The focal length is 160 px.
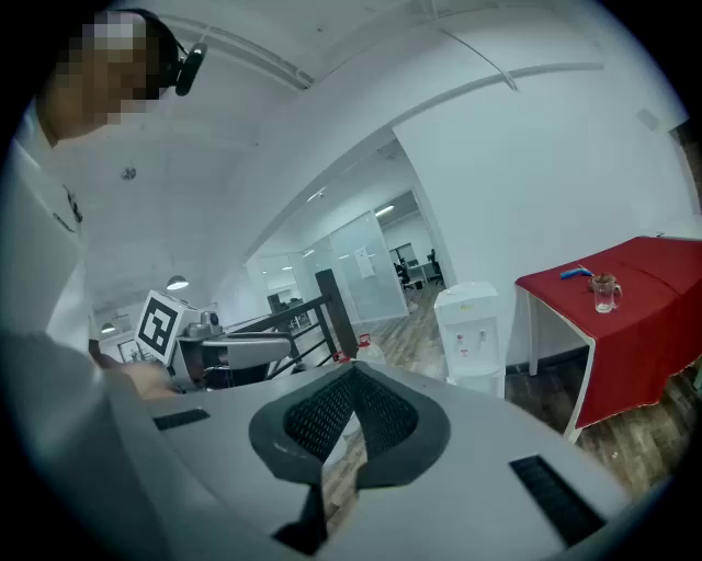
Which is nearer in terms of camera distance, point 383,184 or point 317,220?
point 383,184

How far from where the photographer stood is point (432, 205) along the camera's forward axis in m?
1.02

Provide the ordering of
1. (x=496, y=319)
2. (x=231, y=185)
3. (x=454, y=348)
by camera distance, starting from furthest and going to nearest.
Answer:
(x=231, y=185)
(x=454, y=348)
(x=496, y=319)

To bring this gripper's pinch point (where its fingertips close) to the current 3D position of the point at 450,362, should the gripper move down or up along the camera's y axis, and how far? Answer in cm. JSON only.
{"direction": "down", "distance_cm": 35.5}

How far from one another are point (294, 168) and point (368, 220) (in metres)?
1.95

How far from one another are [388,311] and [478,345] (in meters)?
2.84

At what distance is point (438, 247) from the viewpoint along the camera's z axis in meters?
2.69

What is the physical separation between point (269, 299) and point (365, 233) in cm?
226.0

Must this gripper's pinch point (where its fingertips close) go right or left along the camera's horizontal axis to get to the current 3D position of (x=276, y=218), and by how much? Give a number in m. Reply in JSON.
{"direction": "left", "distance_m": 0.972}

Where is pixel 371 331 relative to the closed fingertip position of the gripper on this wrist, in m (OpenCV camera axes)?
(0.367, 0.869, 2.994)

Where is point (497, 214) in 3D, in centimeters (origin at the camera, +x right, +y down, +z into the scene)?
(90.1, -43.2, 79.6)

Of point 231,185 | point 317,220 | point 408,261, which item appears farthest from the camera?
point 408,261

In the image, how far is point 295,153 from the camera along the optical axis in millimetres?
1562

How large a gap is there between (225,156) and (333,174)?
2.02m

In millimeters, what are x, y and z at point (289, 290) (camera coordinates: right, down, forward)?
(-1682, 200, 4244)

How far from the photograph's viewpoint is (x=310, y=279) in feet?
14.47

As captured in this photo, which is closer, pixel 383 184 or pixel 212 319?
pixel 212 319

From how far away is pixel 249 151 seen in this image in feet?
6.29

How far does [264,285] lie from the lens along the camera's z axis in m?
3.51

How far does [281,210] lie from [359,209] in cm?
187.5

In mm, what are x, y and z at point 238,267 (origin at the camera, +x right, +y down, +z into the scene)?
(-2424, -331, 3131)

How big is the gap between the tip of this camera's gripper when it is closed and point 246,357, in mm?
133

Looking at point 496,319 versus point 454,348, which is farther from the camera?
point 454,348

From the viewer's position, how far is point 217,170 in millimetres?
2001

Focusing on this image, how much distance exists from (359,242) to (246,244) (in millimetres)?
2194

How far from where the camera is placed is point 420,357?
5.531ft

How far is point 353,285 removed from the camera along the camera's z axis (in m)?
3.79
